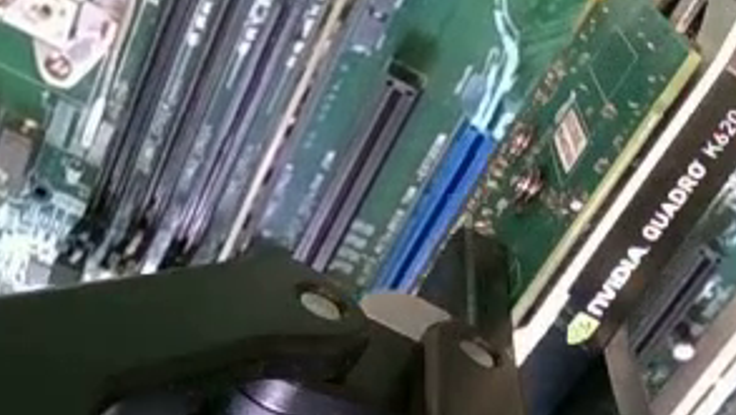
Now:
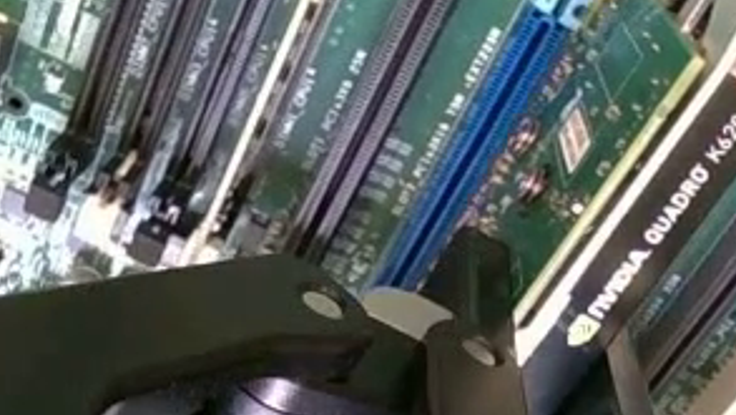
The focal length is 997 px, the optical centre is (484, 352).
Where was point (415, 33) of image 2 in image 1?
[375, 140]
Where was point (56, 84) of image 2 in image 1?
[75, 177]
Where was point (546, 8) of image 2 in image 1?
[481, 124]
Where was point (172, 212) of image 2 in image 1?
hidden
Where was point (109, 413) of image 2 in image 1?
on the gripper
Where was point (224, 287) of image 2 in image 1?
on the gripper
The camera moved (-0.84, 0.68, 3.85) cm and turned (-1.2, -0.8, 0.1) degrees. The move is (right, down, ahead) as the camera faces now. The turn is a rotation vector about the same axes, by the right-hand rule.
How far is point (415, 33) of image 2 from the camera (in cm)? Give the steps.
Match in image 1: (375, 140)
Lens distortion: small
Without the rotation = (375, 140) rotated by (1.2, 0.8, -0.1) degrees = (388, 119)
Disparity in y = 119 - 33 = 86 px
Pixels from centre = 119 - 352 = -233 px
Depth = (focal length * move down - pixels from centre * move ahead) / disparity = (997 * 0.68 - (-233) * 3.85) / 86 = (677.96 - (-897.05)) / 86 = 1575.01 / 86 = 18.3 cm
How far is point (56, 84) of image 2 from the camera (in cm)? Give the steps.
Match in image 1: (75, 177)
Lens distortion: small
Without the rotation = (75, 177) rotated by (1.2, 0.8, -0.1) degrees = (89, 157)
Disparity in y = 157 - 84 = 73 px
Pixels from centre = 157 - 352 = -195 px
Depth = (focal length * move down - pixels from centre * move ahead) / disparity = (997 * 0.68 - (-195) * 3.85) / 73 = (677.96 - (-750.75)) / 73 = 1428.71 / 73 = 19.6 cm
